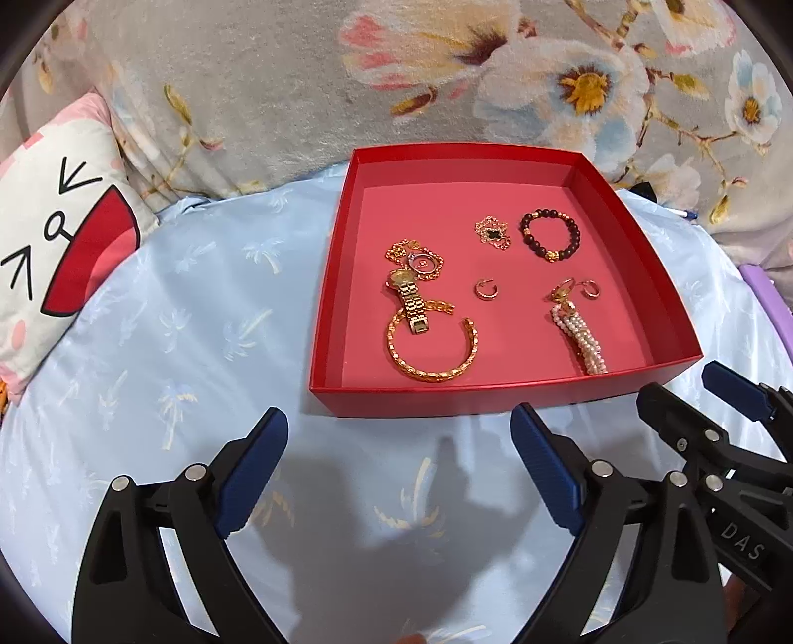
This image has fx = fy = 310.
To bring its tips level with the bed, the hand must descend 2 inches.
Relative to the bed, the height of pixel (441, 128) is 3 inches.
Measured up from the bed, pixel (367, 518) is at 0 inches.
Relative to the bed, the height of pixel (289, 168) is 1 inch.
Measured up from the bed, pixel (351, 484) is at 0 inches.
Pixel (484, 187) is 1 inch above the bed.
